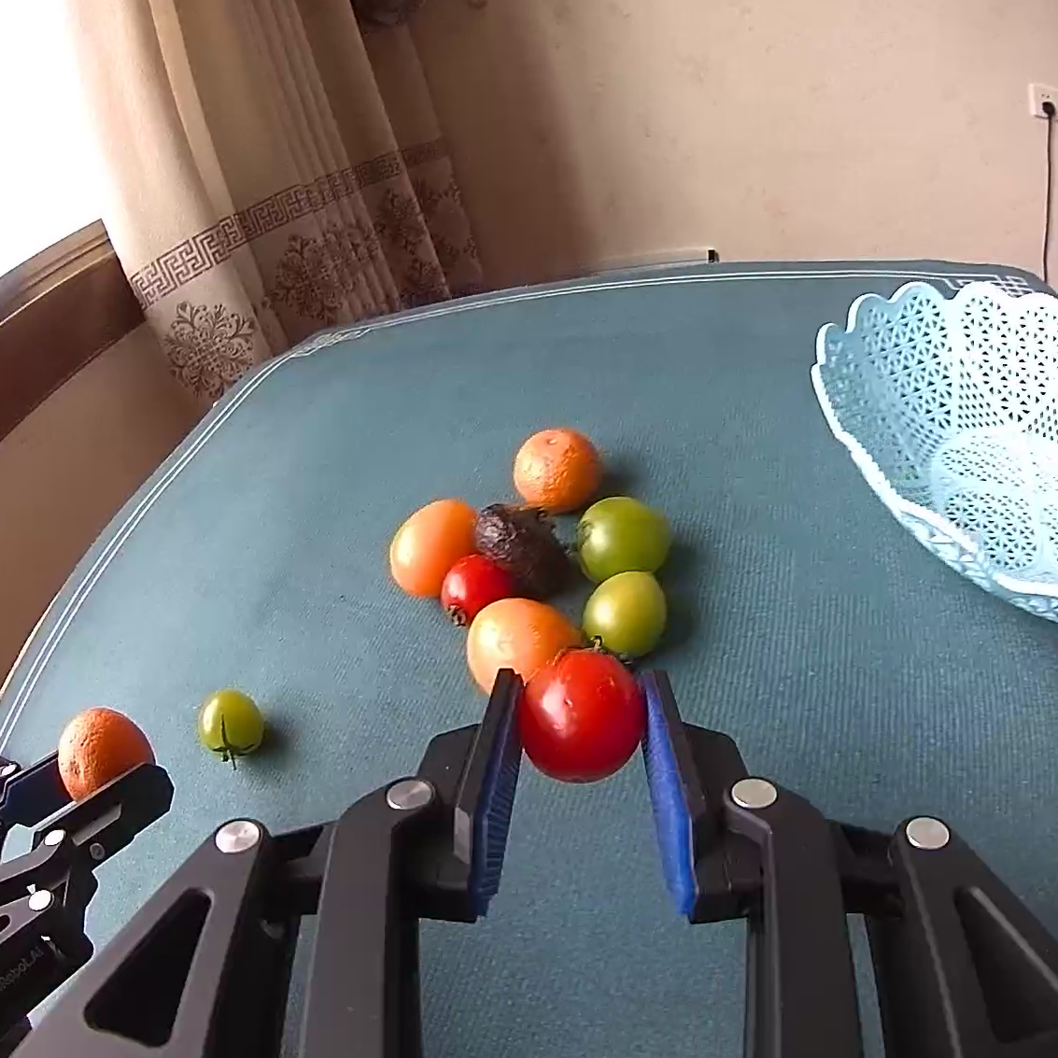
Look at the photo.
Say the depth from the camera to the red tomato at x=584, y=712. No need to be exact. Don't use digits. one hundred five millimetres
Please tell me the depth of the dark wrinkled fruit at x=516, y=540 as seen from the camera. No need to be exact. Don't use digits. two hundred eleven millimetres
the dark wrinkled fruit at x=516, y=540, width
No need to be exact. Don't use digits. twenty-five millimetres
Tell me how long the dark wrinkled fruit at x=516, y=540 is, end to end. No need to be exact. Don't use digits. forty-three millimetres
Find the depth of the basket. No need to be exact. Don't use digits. two hundred ten millimetres
